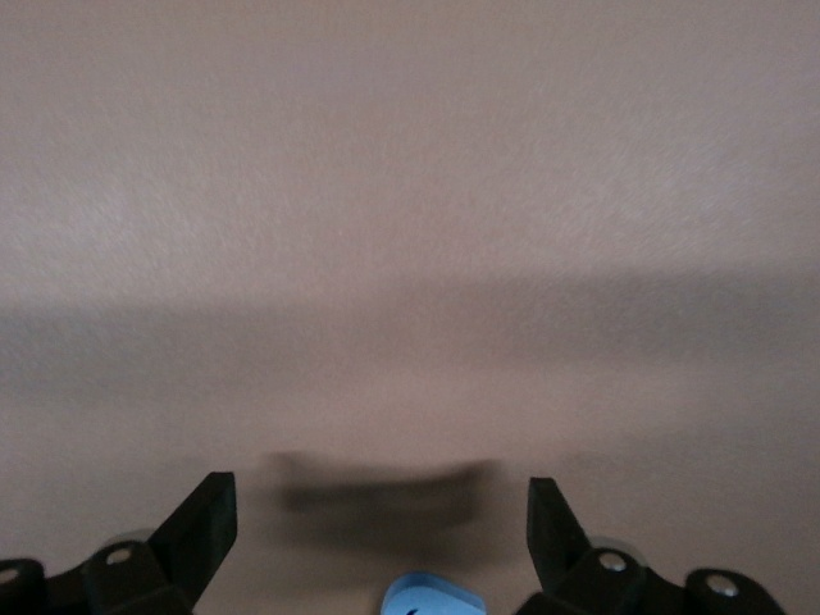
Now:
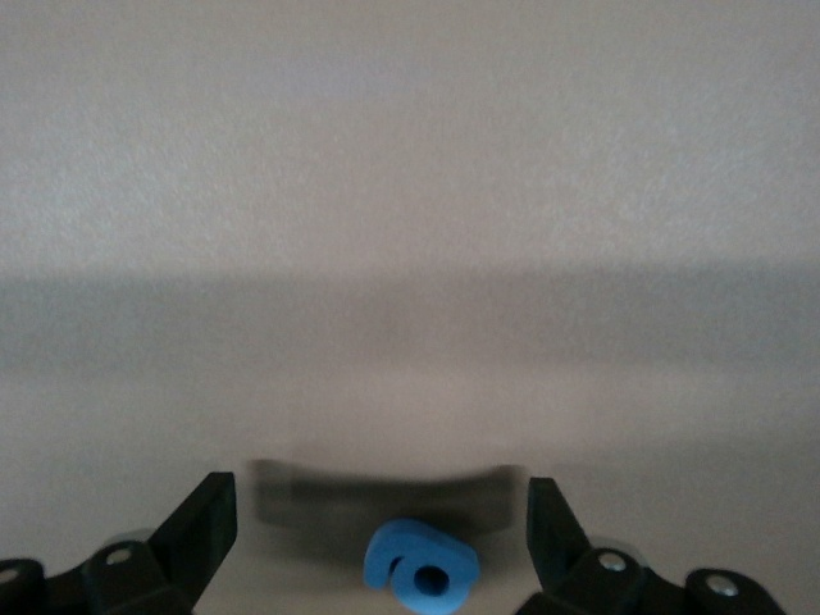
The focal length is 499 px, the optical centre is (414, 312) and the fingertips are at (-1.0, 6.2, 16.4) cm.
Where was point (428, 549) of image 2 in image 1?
[442, 601]
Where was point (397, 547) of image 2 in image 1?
[413, 599]
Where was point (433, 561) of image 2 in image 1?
[447, 612]
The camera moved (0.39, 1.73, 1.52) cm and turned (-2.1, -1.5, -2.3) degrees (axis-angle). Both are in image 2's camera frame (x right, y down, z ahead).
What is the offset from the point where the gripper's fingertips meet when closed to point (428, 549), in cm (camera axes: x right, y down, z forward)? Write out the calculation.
Same point in image 1: (442, 601)
Lens distortion: small
With the camera's turn undone = (442, 601) rotated by (2.1, 1.5, 2.3) degrees = (443, 579)
Disparity in y = 579 - 549 = 30 px
Pixels from centre = 579 - 312 = 267 px
Depth = (focal length * move down - pixels from centre * move ahead) / disparity = (499 * 1.73 - 267 * 1.52) / 30 = (863.27 - 405.84) / 30 = 457.43 / 30 = 15.2 cm
Right of the camera = (x - centre x) * depth / focal length = (428 - 414) * 15.2 / 499 = 0.4 cm
Down from the camera = (y - centre y) * depth / focal length = (549 - 312) * 15.2 / 499 = 7.2 cm
Offset = (right, down, depth) - fingertips = (0.4, 7.2, 15.2) - (-1.0, 6.2, 16.4) = (1.4, 1.0, -1.2) cm
Would closing now pinch that exact spot? yes
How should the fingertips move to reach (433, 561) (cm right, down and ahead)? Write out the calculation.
Same point in image 1: (447, 612)
Lens distortion: small
With the camera's turn undone = (447, 612) rotated by (2.1, 1.5, 2.3) degrees = (448, 589)
Disparity in y = 589 - 561 = 28 px
Pixels from centre = 589 - 312 = 277 px
Depth = (focal length * move down - pixels from centre * move ahead) / disparity = (499 * 1.73 - 277 * 1.52) / 28 = (863.27 - 421.04) / 28 = 442.23 / 28 = 15.8 cm
Right of the camera = (x - centre x) * depth / focal length = (433 - 414) * 15.8 / 499 = 0.6 cm
Down from the camera = (y - centre y) * depth / focal length = (561 - 312) * 15.8 / 499 = 7.9 cm
Offset = (right, down, depth) - fingertips = (0.6, 7.9, 15.8) - (-1.0, 6.2, 16.4) = (1.6, 1.7, -0.6) cm
Would closing now pinch that exact spot? maybe
